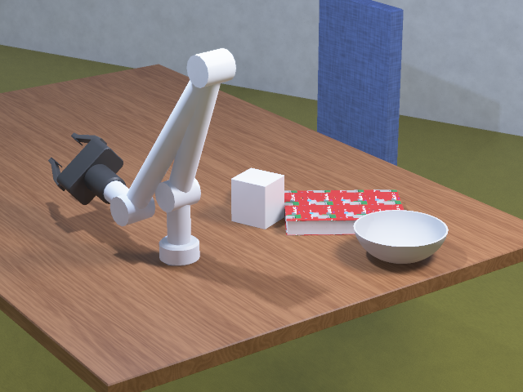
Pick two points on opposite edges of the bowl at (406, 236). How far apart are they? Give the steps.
Physical size ≈ 16.2 cm
Edge pixels: (356, 236), (445, 236)
Size in the image = 445 − 356 = 89 px
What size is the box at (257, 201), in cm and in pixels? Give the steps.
Physical size ≈ 10.8 cm
Edge pixels: (257, 170), (257, 227)
Size in the image = 227 − 170 = 57 px
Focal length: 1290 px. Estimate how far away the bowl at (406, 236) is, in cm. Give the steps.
Depth = focal length × physical size ÷ size in the image = 1290 × 16.2 ÷ 89 = 234.8 cm
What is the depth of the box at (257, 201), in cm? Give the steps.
Depth = focal length × physical size ÷ size in the image = 1290 × 10.8 ÷ 57 = 244.4 cm
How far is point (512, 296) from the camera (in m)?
3.491
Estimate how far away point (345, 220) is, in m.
2.334
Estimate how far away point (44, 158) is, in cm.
272.2
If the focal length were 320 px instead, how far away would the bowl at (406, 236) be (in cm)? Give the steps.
Depth = focal length × physical size ÷ size in the image = 320 × 16.2 ÷ 89 = 58.2 cm
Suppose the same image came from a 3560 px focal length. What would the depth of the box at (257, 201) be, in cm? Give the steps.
Depth = focal length × physical size ÷ size in the image = 3560 × 10.8 ÷ 57 = 674.5 cm
